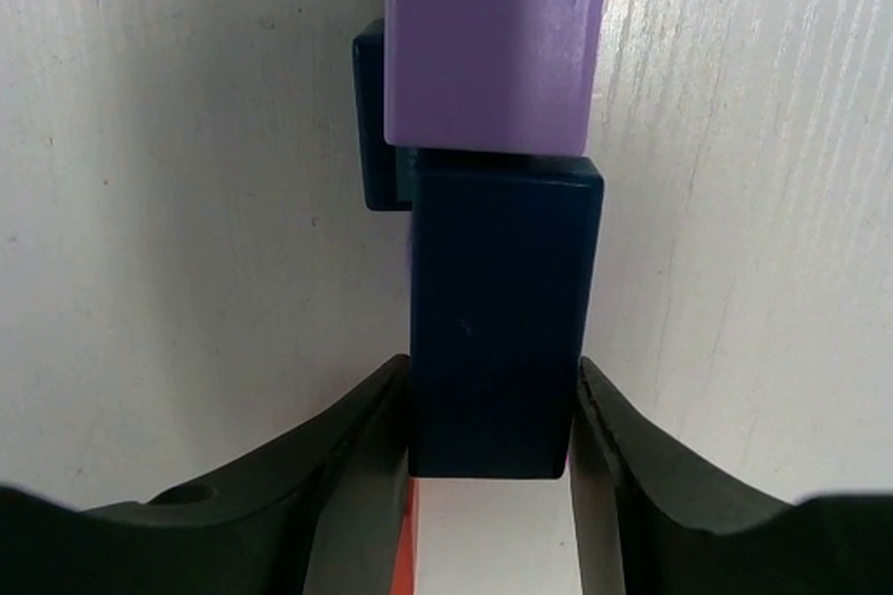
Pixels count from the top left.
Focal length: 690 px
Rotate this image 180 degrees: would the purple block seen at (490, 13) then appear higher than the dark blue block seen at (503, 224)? No
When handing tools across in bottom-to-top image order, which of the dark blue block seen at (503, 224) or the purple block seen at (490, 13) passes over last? The purple block
